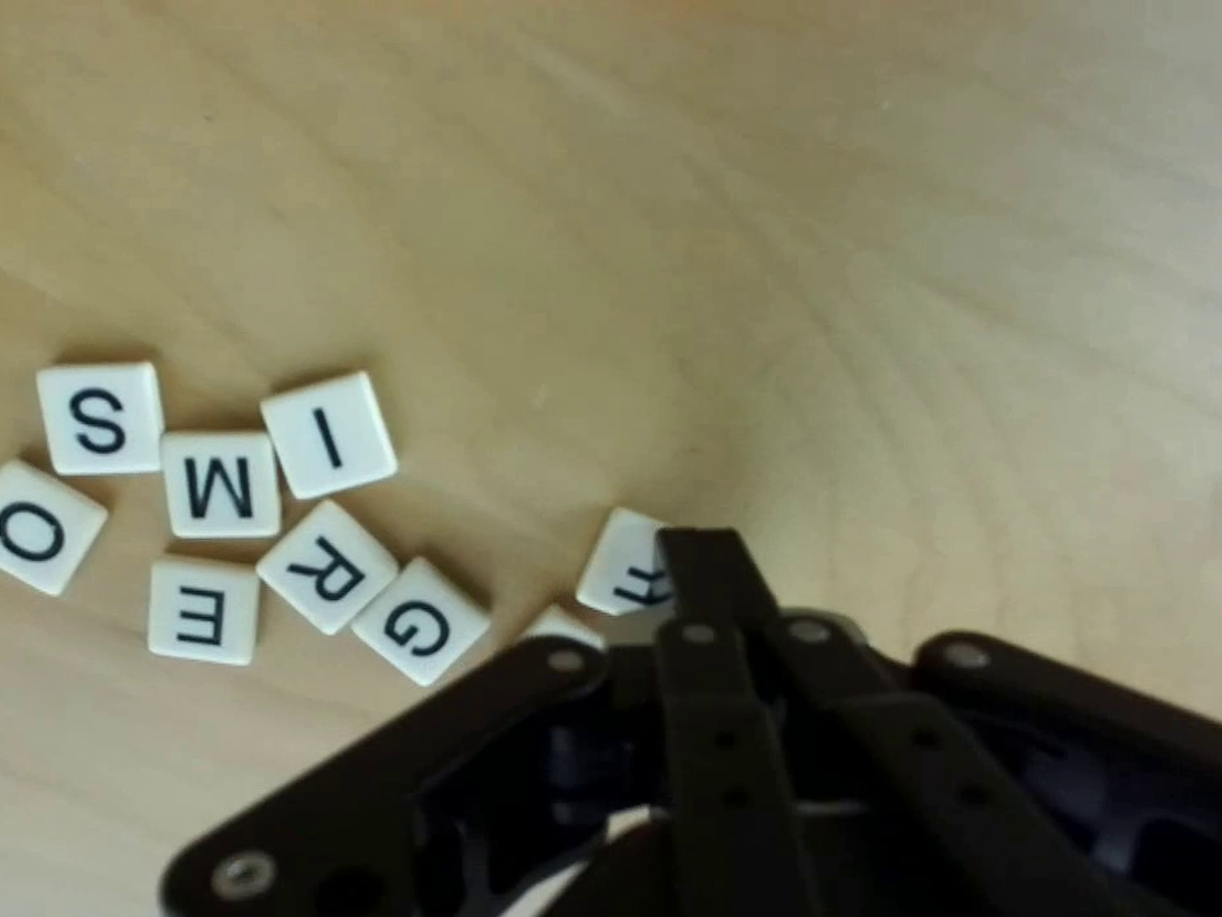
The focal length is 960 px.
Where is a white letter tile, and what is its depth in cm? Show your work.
Position in the image: (620, 575)
Opposite edges: (613, 615), (654, 519)
Size in pixels = sqrt((654 - 613)^2 + (615 - 519)^2) = 104 px
Physical size: about 1.9 cm
Distance from the camera = focal length * physical size / size in pixels = 960 * 1.9 / 104 = 17.5 cm
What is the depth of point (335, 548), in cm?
17.1
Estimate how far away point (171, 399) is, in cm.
16.4
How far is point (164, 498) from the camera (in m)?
0.169
